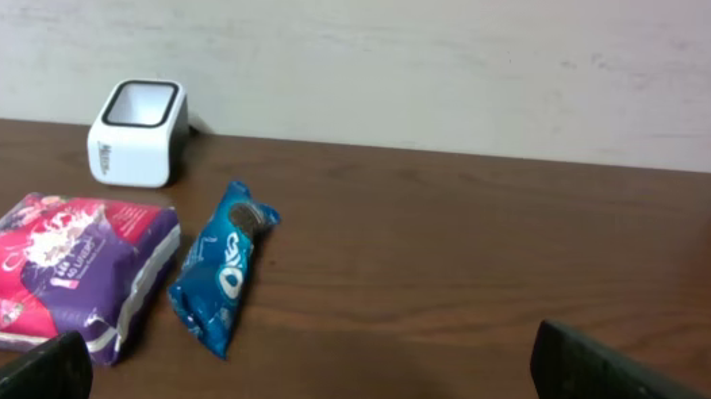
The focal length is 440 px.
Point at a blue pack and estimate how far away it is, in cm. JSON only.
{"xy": [206, 288], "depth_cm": 30.2}
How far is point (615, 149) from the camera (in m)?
0.579
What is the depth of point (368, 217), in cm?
45.1
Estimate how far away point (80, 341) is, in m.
0.090
